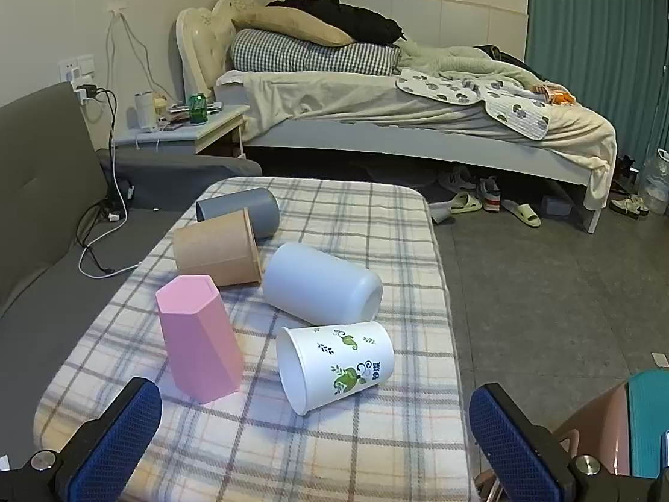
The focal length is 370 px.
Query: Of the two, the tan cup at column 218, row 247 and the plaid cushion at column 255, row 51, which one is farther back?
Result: The plaid cushion
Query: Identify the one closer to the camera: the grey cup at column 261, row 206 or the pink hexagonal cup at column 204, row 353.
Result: The pink hexagonal cup
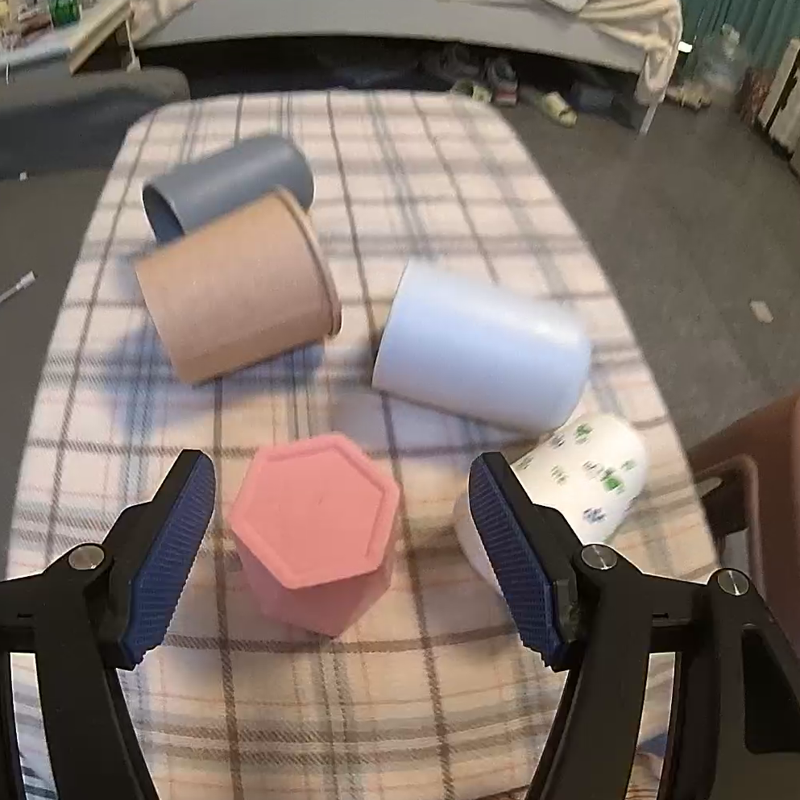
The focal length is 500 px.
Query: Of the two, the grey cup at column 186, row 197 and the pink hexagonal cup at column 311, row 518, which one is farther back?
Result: The grey cup
